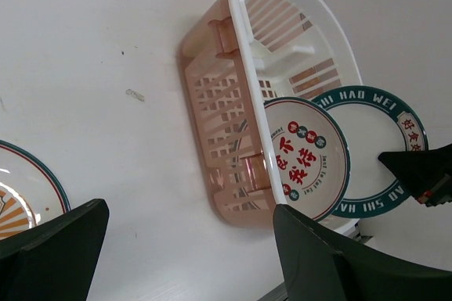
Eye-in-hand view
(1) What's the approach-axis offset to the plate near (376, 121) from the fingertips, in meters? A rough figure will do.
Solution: 0.26
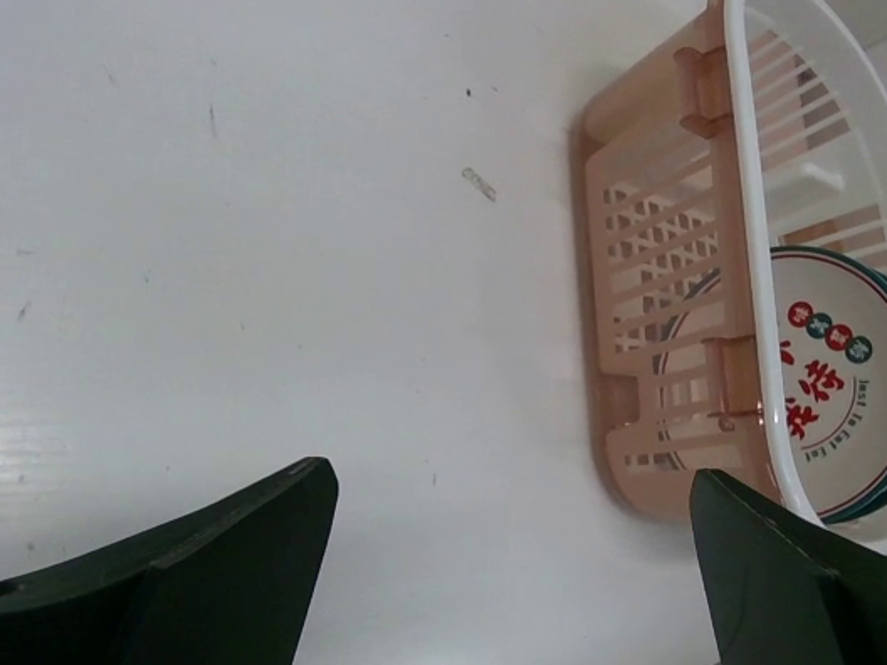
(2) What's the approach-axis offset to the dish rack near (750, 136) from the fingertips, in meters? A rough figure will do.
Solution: 0.28
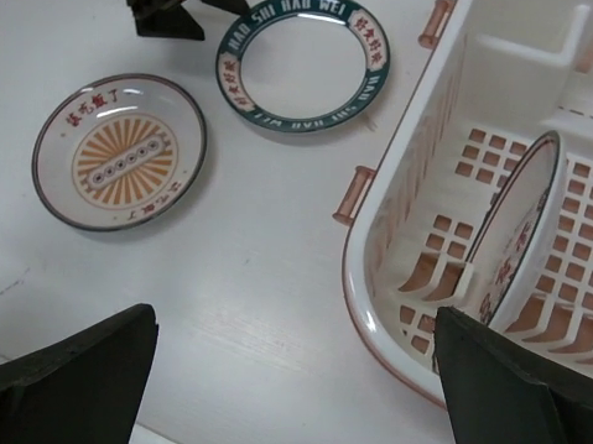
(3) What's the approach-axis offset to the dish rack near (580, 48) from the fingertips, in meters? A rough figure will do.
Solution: 0.34
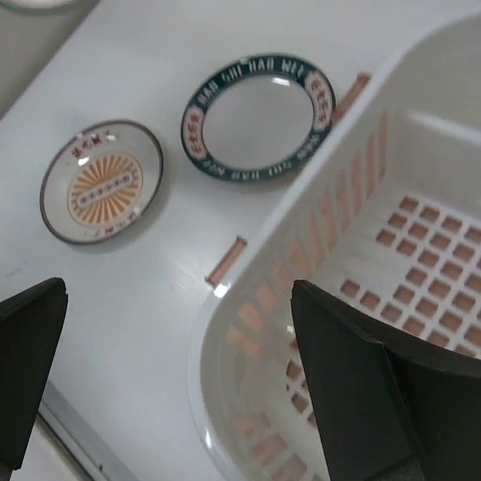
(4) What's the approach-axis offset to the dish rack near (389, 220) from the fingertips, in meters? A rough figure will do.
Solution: 0.20
